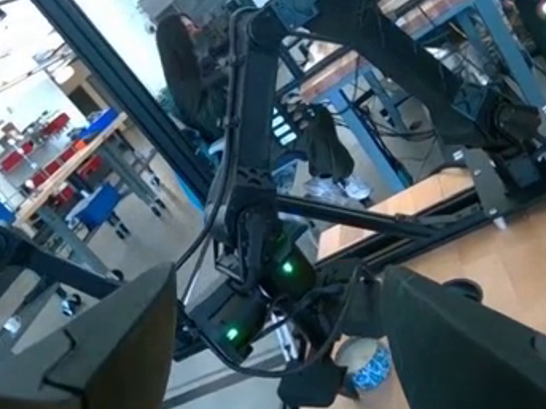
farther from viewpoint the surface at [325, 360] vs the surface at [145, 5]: The surface at [145, 5].
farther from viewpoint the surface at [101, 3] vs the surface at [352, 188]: The surface at [101, 3].
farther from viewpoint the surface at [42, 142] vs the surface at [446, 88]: The surface at [42, 142].
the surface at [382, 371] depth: 59cm.
